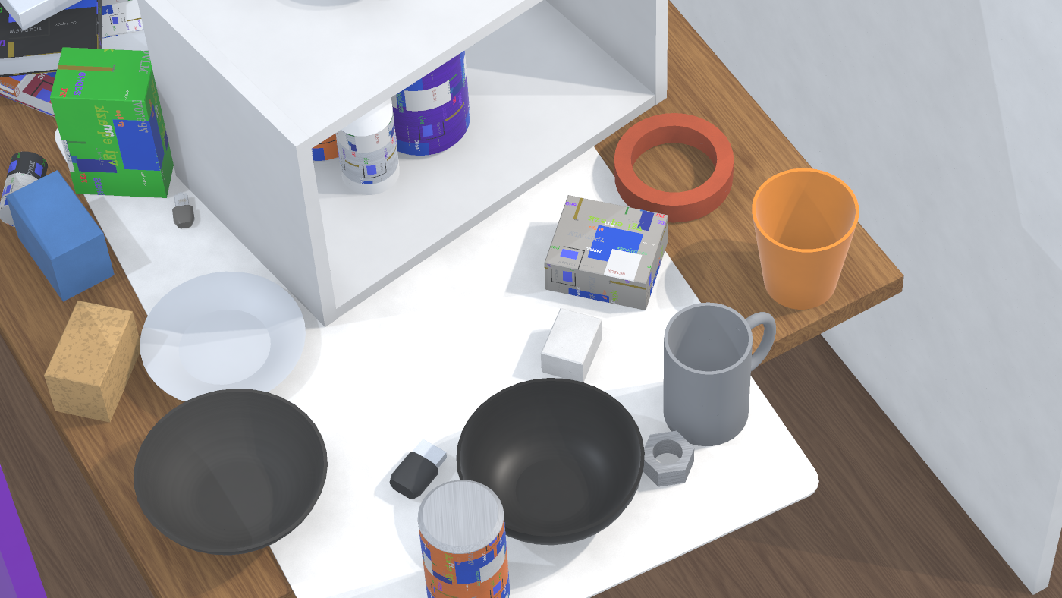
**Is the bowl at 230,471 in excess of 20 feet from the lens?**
No.

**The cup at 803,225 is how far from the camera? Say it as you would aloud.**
Eight feet.

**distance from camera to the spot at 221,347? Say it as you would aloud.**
Eight feet.

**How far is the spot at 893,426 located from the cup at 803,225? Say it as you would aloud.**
Three feet.

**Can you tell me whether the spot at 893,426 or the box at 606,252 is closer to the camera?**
The box at 606,252.

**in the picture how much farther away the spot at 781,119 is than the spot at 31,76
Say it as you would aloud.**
Two feet.

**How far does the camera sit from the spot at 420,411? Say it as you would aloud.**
Eight feet.

